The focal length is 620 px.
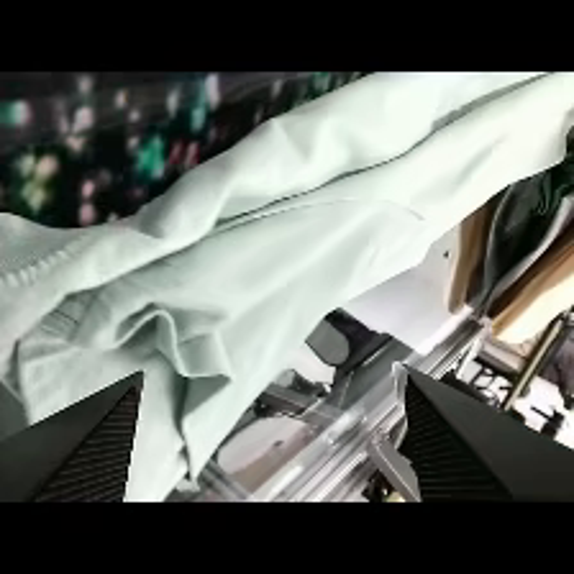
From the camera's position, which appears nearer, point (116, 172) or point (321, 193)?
point (116, 172)

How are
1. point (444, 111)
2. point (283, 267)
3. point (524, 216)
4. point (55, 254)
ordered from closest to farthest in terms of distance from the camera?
1. point (55, 254)
2. point (283, 267)
3. point (444, 111)
4. point (524, 216)

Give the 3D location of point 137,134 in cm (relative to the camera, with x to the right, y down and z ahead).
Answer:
(-4.1, -5.1, 19.3)

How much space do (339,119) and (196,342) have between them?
0.115 metres

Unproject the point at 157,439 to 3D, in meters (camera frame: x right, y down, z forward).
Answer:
(-0.054, 0.069, 0.300)

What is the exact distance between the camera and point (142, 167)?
203mm

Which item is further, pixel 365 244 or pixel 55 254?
pixel 365 244

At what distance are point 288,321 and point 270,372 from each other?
0.029m

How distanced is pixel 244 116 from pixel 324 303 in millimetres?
117

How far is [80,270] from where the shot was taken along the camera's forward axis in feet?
0.648

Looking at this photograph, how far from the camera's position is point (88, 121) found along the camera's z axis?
176 mm

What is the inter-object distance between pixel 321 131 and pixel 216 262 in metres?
0.072

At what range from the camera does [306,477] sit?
0.631 meters

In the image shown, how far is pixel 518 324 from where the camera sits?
2.894 ft

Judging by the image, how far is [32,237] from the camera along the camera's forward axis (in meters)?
0.181

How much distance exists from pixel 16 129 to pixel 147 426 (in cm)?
16.3

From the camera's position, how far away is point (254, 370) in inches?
11.57

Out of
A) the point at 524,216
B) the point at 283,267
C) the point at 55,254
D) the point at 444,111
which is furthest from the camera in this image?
the point at 524,216

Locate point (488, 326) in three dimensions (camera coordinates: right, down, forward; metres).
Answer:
(0.332, 0.045, 0.927)

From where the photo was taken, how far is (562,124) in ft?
1.769

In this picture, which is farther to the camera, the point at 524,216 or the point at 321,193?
the point at 524,216

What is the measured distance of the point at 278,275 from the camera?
0.876 feet
